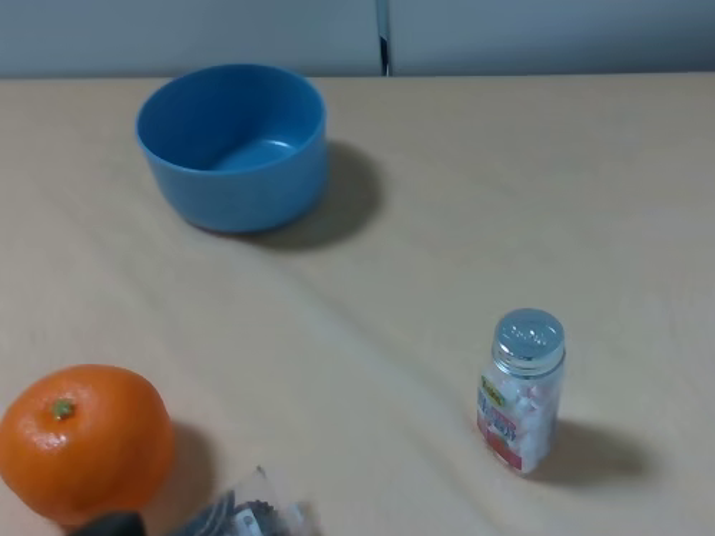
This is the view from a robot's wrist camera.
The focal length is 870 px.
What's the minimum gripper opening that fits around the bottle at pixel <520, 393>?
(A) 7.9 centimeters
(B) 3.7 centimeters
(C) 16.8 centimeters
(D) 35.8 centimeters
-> B
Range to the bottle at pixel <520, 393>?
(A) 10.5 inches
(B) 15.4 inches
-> B
